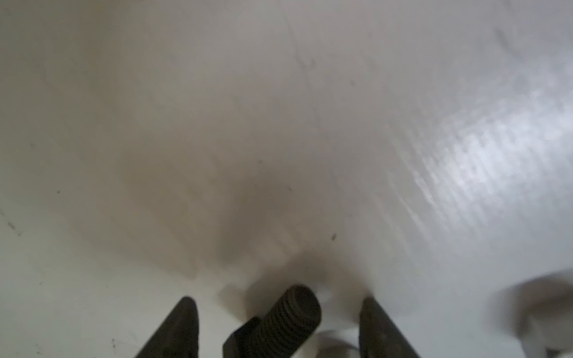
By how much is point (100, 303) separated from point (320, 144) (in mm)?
127

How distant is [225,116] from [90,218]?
72 mm

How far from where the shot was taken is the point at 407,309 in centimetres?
10.1

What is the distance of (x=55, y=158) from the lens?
0.10 m

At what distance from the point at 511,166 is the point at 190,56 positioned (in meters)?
0.08

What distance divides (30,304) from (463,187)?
19.9cm

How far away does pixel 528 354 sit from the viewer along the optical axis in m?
0.09

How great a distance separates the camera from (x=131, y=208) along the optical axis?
10.5 cm

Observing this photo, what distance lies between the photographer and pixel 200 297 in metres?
0.12

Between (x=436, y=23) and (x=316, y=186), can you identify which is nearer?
(x=436, y=23)

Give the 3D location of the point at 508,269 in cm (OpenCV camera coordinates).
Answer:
(6.1, 2.3, 8.6)

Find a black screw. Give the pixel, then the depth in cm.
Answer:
(270, 344), 9.7 cm

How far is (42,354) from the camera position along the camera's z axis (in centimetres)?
17.8

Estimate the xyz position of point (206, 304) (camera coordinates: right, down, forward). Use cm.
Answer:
(-3.2, 4.6, 12.2)

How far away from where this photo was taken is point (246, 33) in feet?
0.22

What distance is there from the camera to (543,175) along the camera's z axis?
0.229 feet

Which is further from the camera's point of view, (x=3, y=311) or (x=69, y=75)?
(x=3, y=311)

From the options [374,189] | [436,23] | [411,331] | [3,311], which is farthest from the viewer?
[3,311]
